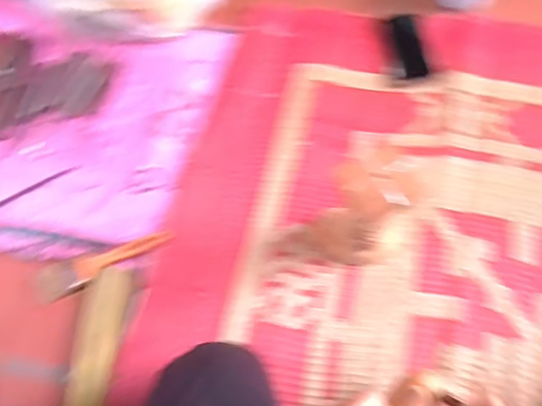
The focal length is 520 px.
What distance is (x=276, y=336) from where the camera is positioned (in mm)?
630

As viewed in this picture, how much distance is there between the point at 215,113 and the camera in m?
0.805

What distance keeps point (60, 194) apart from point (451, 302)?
562 mm

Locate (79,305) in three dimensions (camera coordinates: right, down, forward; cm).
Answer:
(-24.3, 13.5, 67.4)

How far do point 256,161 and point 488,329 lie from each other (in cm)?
39.0

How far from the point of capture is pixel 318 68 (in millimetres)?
835

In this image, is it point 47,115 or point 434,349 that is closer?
point 434,349

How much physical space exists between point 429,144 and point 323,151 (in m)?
0.156

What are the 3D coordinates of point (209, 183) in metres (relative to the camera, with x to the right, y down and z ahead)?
(-0.084, -0.023, 0.747)

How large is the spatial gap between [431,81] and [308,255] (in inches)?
13.98

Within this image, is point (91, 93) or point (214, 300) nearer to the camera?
point (214, 300)

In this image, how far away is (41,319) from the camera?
66.8 centimetres

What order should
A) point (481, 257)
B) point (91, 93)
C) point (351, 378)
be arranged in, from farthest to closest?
point (91, 93) > point (481, 257) > point (351, 378)

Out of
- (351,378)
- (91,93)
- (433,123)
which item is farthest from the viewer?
(91,93)

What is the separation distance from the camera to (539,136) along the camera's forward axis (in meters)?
0.740

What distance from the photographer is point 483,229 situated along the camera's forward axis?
26.70 inches

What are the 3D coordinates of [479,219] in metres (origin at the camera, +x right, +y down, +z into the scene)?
(0.286, 0.024, 0.684)

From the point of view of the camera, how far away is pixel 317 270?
0.668 metres

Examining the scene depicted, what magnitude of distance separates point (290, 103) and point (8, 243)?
17.47 inches

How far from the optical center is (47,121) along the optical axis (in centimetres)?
83.5

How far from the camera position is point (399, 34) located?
85.7cm

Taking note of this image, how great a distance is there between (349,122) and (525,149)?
25.9 cm

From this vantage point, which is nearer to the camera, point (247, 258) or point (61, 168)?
point (247, 258)
